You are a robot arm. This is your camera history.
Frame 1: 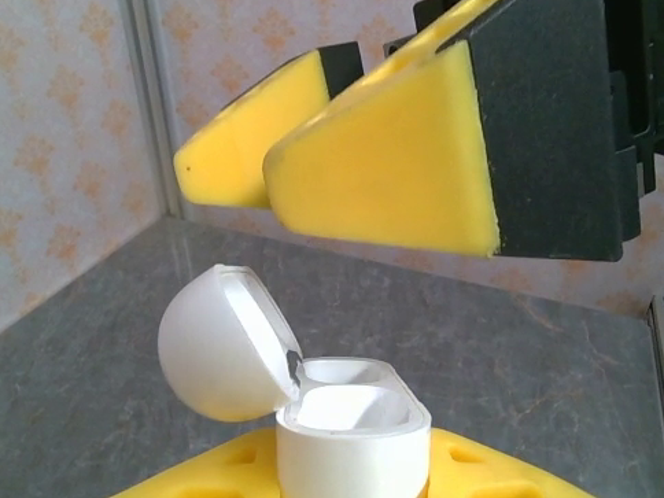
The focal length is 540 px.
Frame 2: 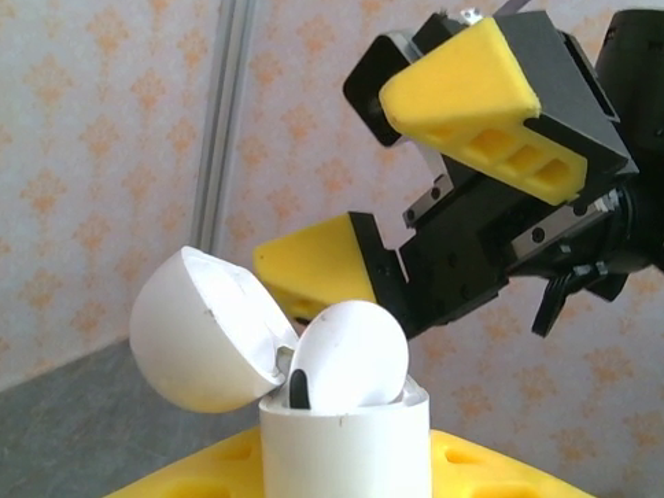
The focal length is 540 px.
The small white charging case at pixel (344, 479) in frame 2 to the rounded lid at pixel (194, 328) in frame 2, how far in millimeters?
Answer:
23 mm
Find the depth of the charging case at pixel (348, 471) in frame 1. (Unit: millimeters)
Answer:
63 mm
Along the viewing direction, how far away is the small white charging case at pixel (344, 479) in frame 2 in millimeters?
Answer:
57 mm
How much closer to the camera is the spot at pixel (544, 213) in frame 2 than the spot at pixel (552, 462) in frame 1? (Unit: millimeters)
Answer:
261 mm
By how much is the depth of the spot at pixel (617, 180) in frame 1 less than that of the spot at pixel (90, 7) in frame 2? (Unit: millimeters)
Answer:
499 mm
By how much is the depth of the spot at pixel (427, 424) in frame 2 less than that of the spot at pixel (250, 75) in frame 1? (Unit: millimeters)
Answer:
677 mm
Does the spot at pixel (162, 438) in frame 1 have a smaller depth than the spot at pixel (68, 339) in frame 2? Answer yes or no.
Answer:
yes
